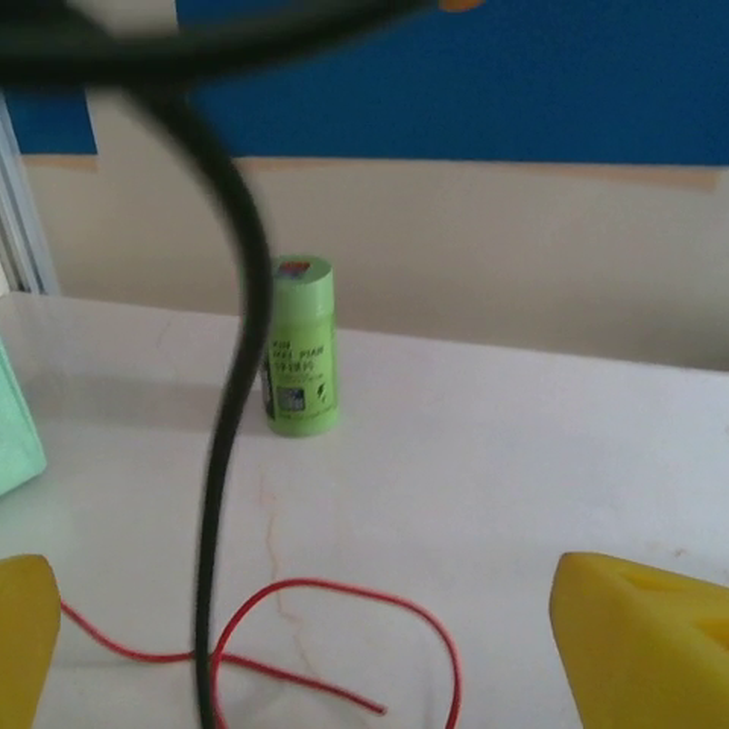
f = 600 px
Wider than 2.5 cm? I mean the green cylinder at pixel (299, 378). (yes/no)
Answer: yes
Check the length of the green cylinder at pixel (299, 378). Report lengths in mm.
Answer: Somewhere around 113 mm.
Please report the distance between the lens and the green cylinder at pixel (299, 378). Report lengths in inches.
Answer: 14.4 in from the camera.
